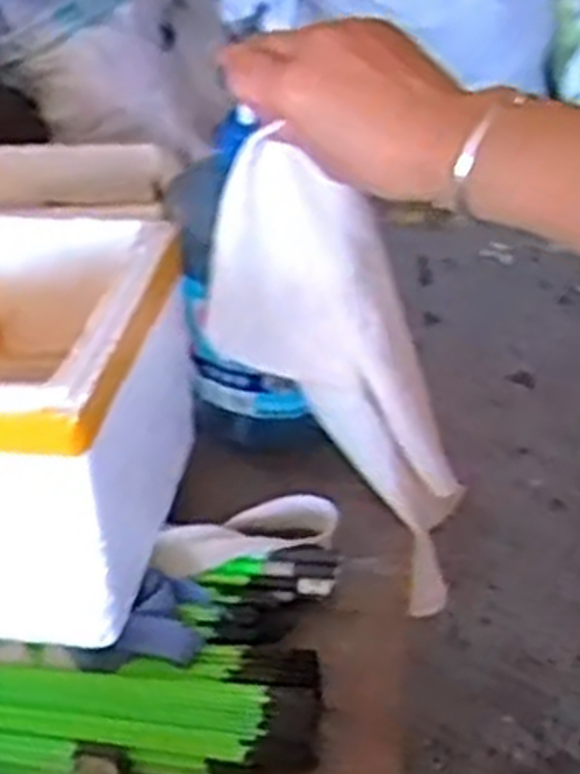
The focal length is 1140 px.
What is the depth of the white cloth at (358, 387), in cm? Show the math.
Edge pixels: (260, 126), (417, 617)
Actual span ≈ 32.5 cm
Span in pixels = √((417 - 260)² + (617 - 126)²) = 515 px
Depth = focal length · actual span / span in pixels = 1140 · 32.5 / 515 = 71.9 cm
